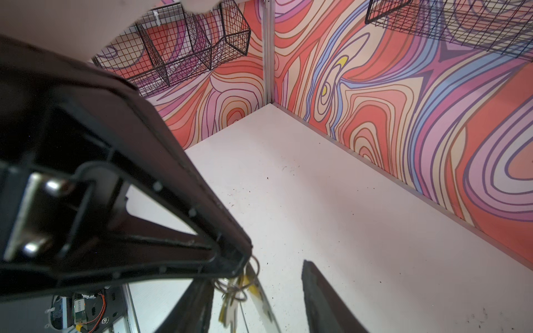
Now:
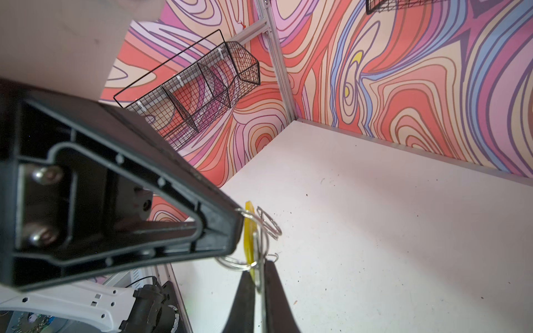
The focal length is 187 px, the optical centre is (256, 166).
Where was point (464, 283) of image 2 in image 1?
[371, 270]
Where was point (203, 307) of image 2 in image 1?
hidden
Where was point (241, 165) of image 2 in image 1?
[208, 134]
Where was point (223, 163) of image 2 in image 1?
[189, 126]
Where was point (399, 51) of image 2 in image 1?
[377, 69]
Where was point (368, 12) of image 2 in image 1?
[366, 22]
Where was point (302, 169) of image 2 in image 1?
[268, 153]
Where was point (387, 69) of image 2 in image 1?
[363, 82]
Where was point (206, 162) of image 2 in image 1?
[171, 121]
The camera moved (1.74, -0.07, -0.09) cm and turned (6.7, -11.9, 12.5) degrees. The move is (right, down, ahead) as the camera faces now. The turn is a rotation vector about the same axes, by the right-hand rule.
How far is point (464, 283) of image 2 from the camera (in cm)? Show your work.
Match in image 1: (371, 270)
Lens distortion: small, but non-square pixels can throw off triangulation
Depth by eye ≈ 32.4 cm
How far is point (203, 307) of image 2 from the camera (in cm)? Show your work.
Match in image 1: hidden, so can't triangulate
Depth by eye ≈ 46.1 cm
